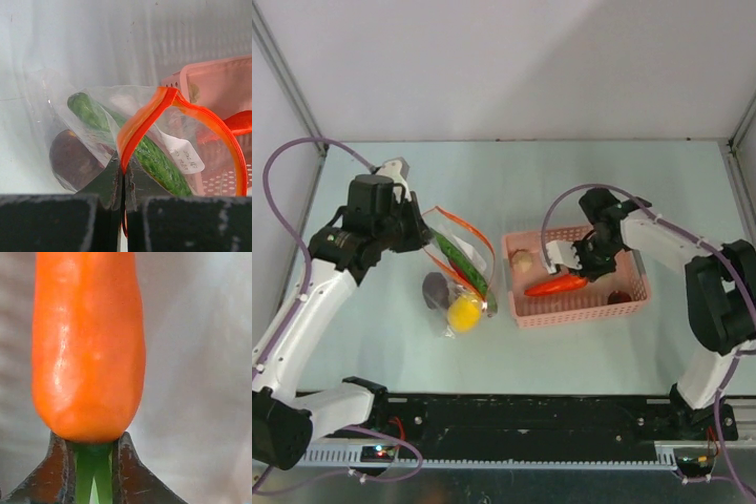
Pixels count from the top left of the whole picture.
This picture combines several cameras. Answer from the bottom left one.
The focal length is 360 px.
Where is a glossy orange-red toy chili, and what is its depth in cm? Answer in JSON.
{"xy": [87, 318], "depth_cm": 10.4}
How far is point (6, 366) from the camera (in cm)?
16.5
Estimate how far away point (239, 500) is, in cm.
22.5
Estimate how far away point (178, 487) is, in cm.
21.9
